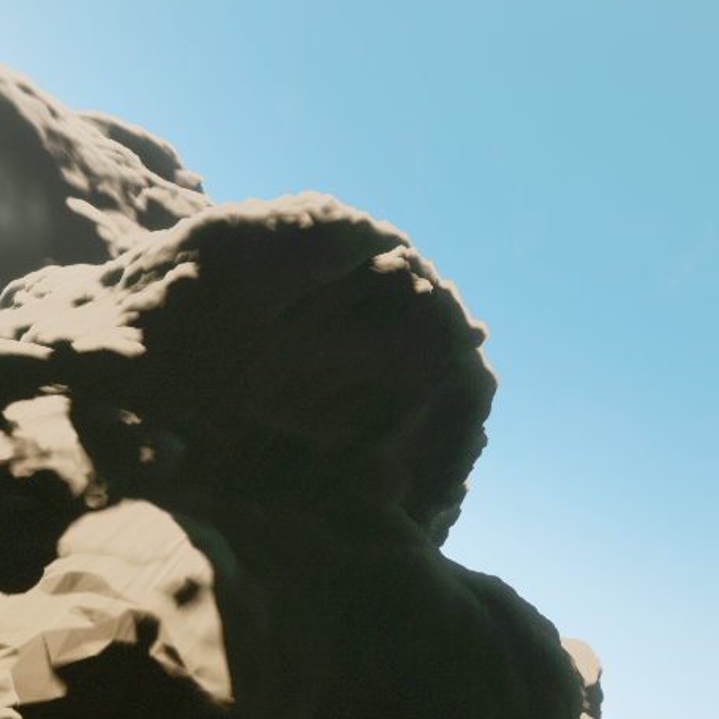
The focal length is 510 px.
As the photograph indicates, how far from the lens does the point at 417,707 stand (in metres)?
30.4

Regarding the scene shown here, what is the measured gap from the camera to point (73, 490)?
2329cm

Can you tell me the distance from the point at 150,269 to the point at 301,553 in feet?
67.1

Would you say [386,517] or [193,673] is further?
[386,517]

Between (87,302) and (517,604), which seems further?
(517,604)

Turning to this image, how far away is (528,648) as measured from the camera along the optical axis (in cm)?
3595

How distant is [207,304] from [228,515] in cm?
1269

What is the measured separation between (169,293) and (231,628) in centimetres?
1913

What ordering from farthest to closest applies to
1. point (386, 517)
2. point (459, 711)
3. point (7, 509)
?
point (386, 517), point (459, 711), point (7, 509)

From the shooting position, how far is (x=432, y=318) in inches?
1461

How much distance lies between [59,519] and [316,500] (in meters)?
15.9

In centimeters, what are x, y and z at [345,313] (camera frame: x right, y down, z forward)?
(-83, -287, 3246)

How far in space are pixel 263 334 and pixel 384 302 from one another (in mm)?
8234

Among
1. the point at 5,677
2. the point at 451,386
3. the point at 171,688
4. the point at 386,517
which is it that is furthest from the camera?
the point at 451,386

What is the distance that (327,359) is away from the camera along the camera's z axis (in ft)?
113

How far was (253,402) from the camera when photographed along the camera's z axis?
1401 inches

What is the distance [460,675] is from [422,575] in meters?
6.42

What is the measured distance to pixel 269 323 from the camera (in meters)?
33.6

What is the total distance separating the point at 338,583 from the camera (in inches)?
1257

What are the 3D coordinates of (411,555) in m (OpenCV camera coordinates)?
(3.81, 14.13, 35.79)

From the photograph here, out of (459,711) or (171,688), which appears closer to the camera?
(171,688)

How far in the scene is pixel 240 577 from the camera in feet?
86.1

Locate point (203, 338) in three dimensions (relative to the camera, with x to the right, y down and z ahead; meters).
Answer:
(-9.63, -1.22, 32.16)
